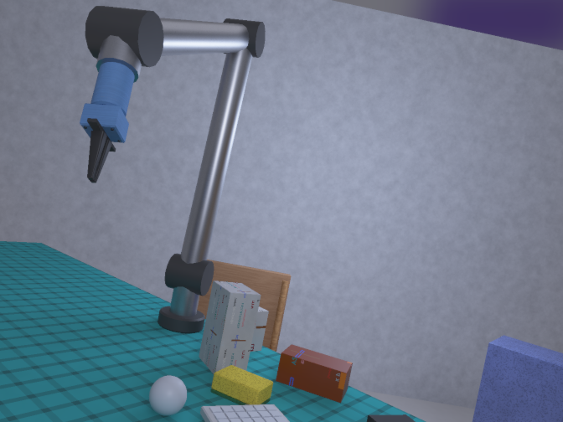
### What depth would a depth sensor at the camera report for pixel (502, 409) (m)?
1.745 m

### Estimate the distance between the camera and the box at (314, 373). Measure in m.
0.883 m

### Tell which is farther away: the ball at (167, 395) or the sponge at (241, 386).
the sponge

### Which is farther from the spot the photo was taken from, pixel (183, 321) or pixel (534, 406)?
pixel (534, 406)

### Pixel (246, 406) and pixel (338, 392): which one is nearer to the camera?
pixel (246, 406)

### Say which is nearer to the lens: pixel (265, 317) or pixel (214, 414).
pixel (214, 414)

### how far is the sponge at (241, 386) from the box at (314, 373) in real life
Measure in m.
0.172 m

